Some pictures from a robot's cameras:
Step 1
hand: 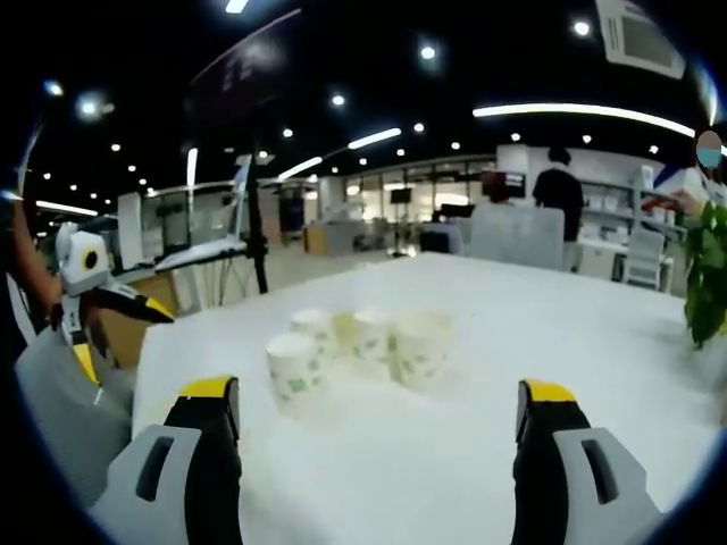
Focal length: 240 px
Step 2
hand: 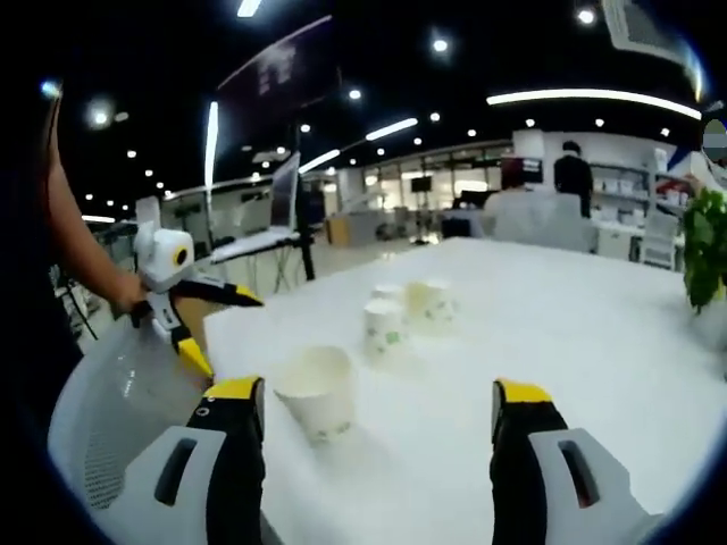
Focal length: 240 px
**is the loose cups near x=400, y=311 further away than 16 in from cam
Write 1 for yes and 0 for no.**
0

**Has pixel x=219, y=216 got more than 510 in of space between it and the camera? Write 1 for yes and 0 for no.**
0

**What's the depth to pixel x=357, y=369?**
12 in.

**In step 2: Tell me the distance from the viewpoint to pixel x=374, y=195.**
221 in.

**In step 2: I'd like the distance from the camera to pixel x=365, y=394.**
11 in.

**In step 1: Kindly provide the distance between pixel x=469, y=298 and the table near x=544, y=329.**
9 in.

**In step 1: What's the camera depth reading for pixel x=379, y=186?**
215 in.

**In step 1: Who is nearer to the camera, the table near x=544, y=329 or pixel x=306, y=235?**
The table near x=544, y=329.

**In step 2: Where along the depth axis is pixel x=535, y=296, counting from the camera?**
18 in.

